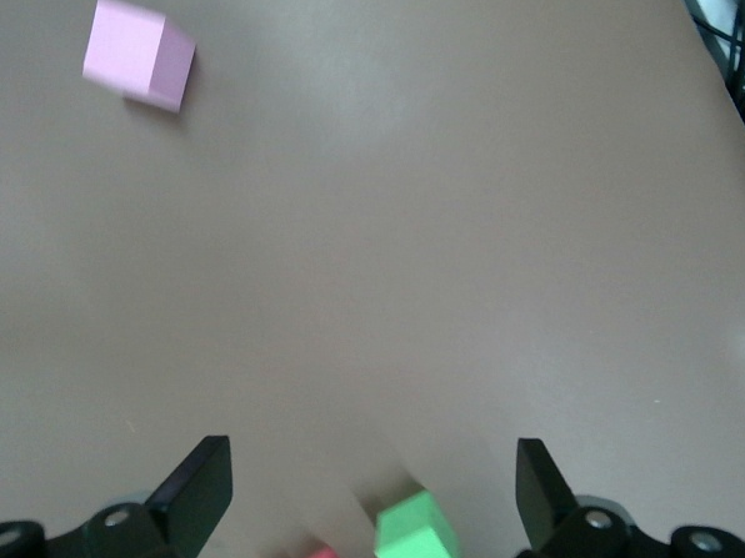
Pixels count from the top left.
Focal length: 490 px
Tell me the horizontal and vertical moves to align the end effector with the green block located at 418,542. Answer in cm.
=> right: 2.3; down: 20.2
Tell me the horizontal and vertical moves to align the end effector with the purple block located at 140,55. Answer in cm.
=> left: 21.6; up: 23.5
If the end effector travels 20 centimeters straight along where it's pointed, does it stop short of the green block located at 418,542? Write 1 for yes and 0 for no.
=> 1
If the gripper moves 60 centimeters in the direction it points, is it still short of the purple block located at 140,55, or not? Write 1 for yes and 0 for no.
=> 0
